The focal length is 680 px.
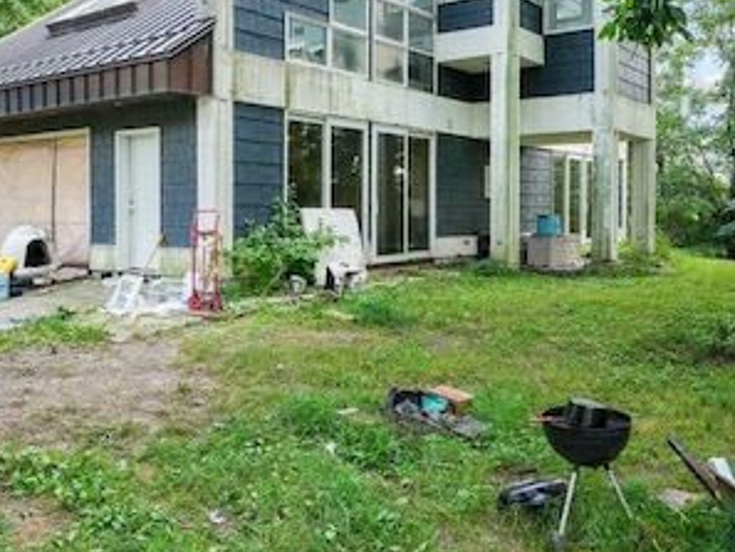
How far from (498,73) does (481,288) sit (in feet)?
13.8

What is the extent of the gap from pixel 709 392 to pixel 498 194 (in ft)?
24.2

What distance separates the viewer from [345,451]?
12.2ft

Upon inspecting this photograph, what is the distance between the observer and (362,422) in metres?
4.11

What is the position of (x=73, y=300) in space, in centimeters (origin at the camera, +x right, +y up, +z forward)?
(-367, -28, 833)

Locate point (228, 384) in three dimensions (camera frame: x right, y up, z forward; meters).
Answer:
(-1.03, -0.78, 5.03)

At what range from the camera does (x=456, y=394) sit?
14.0ft

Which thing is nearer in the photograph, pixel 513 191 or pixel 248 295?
pixel 248 295

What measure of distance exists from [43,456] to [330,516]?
166 centimetres

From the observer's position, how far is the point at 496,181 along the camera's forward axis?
1183cm

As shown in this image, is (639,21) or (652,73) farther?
(652,73)

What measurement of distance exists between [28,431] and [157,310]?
376 centimetres

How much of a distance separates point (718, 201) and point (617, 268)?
9.37 meters

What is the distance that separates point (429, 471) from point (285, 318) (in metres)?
4.15

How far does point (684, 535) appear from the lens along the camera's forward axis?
2.84 meters

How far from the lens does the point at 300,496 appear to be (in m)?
3.14

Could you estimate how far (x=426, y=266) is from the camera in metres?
11.8

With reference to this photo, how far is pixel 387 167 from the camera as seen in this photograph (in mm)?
11156

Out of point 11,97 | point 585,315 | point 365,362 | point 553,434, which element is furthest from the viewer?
point 11,97

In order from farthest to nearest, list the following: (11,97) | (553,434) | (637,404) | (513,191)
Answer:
1. (513,191)
2. (11,97)
3. (637,404)
4. (553,434)

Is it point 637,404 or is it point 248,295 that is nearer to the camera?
point 637,404

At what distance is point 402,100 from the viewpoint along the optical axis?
11.2m

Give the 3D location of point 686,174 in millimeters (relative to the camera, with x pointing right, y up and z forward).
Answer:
(9239, 3030, 19937)
